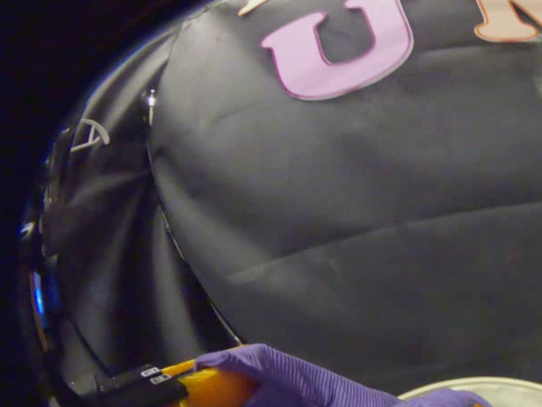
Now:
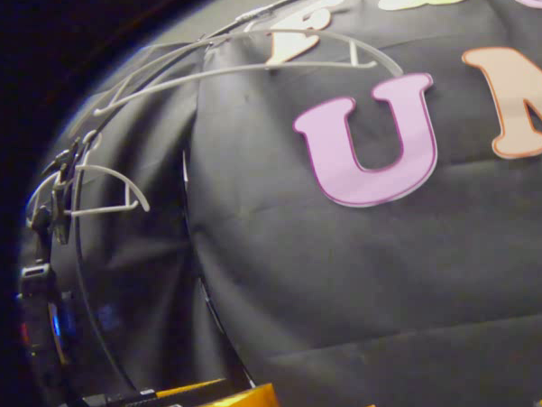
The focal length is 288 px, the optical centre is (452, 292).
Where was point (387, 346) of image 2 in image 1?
[360, 250]
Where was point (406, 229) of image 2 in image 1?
[378, 113]
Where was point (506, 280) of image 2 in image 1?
[497, 164]
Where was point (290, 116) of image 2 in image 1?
[258, 38]
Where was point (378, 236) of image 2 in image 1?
[347, 124]
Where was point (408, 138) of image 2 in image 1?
[381, 32]
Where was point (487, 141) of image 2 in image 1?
[469, 28]
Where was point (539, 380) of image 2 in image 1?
[541, 290]
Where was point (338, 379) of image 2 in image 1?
[308, 296]
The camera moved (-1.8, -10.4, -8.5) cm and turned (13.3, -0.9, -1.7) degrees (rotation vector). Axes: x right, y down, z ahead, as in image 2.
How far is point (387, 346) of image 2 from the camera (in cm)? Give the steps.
Same point in image 1: (360, 250)
Lens distortion: too large to triangulate
Depth by eye ≈ 58.5 cm
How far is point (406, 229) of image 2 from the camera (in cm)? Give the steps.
Same point in image 1: (378, 113)
Lens distortion: too large to triangulate
Depth by eye ≈ 52.4 cm
